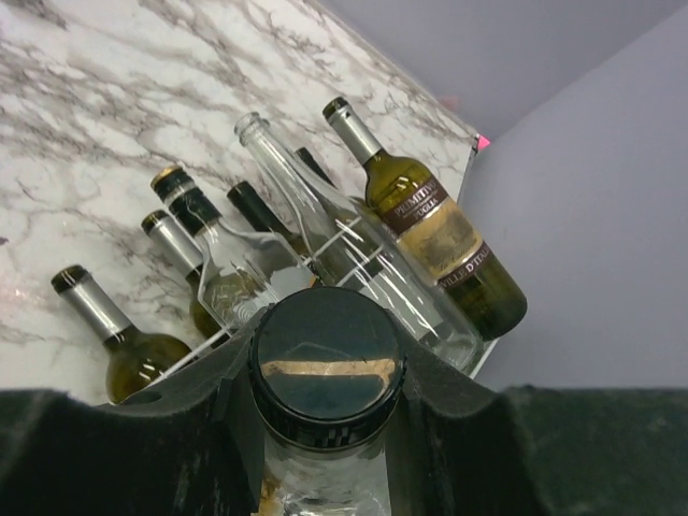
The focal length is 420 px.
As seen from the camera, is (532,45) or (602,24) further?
(532,45)

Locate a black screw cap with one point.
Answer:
(327,366)

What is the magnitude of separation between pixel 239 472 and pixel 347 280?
0.307 metres

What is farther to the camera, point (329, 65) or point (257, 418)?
point (329, 65)

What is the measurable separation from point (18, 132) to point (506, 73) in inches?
26.99

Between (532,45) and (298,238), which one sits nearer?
(298,238)

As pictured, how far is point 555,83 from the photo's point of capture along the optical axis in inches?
27.05

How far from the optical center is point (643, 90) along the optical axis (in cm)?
53.4

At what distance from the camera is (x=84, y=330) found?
38.8cm

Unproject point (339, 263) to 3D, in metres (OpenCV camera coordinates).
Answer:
(-0.008, 0.003, 0.391)

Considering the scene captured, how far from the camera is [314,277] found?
34.7cm

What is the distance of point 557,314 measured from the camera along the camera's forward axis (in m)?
0.461

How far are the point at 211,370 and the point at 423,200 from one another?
34.3 cm

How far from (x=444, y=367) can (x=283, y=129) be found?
0.536m

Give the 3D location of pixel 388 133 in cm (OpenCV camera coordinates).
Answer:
(6.6, -20.5, 67.7)

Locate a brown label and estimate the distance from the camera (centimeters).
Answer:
(435, 232), 40.9 centimeters

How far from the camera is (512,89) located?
721 millimetres

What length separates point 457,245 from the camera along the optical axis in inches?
16.15

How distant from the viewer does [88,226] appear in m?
0.417
